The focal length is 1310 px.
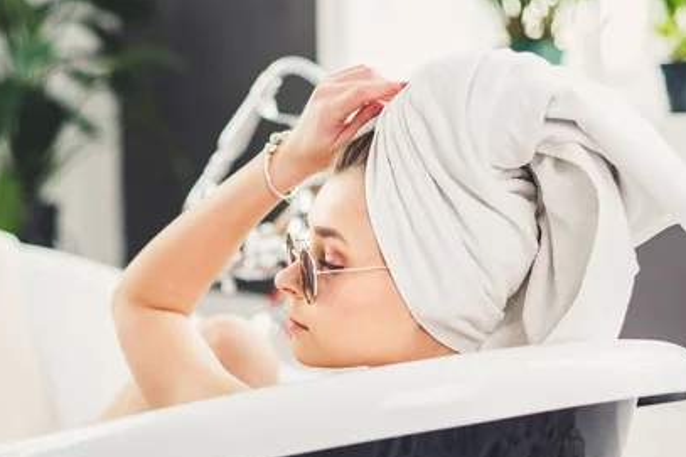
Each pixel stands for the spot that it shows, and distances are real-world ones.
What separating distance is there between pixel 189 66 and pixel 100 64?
0.87 feet

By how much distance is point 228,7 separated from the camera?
372 cm

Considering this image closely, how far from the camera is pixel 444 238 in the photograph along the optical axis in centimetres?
129

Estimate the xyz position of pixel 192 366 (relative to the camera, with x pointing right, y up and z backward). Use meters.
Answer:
(-0.18, -0.17, -1.57)

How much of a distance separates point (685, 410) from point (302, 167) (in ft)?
4.00

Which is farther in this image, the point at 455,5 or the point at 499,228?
the point at 455,5

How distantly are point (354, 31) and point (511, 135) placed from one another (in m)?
2.04

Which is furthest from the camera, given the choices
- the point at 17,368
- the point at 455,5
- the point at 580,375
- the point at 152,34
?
the point at 152,34

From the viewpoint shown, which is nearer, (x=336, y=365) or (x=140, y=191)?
(x=336, y=365)

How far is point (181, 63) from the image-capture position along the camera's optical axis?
12.1 ft

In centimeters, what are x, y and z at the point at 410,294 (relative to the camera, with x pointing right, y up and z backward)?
(7, -7, -132)

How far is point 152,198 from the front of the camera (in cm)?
408

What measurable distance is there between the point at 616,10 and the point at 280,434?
1981 mm

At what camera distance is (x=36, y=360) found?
103 inches

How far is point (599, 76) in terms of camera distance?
2.81 metres

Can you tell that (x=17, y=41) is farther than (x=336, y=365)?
Yes

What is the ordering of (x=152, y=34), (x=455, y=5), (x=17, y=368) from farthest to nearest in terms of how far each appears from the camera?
(x=152, y=34), (x=455, y=5), (x=17, y=368)

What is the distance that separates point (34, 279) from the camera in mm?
2652

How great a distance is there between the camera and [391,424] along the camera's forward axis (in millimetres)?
1116

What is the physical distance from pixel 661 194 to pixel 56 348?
5.35ft

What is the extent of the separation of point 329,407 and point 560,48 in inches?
69.0

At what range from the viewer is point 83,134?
4.03 metres

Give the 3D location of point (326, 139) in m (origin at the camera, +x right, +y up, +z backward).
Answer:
(-0.02, 0.10, -1.46)
